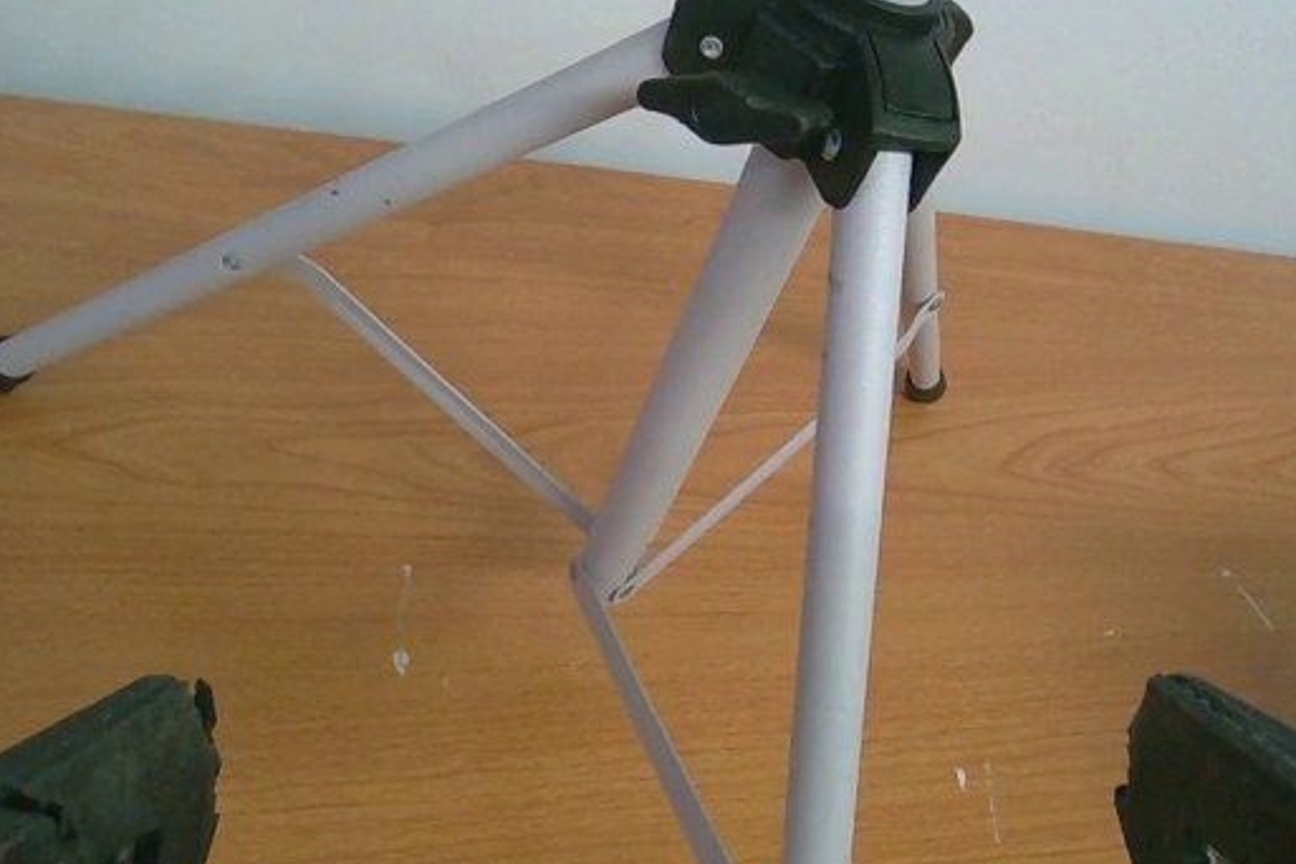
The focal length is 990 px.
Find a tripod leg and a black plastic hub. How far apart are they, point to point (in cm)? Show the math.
Tripod leg: at (870, 228), depth ≈ 17.1 cm
Black plastic hub: at (797, 64), depth ≈ 16.8 cm
Gap across the image ≈ 3.0 cm
Depth gap = 17.1 - 16.8 = 0.3 cm
Straight-line distance = √(gap across the image² + depth gap²) = √(3.0² + 0.3²) = 3.0 cm
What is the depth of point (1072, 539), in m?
0.459
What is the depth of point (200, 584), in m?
0.329
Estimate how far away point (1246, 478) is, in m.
0.526
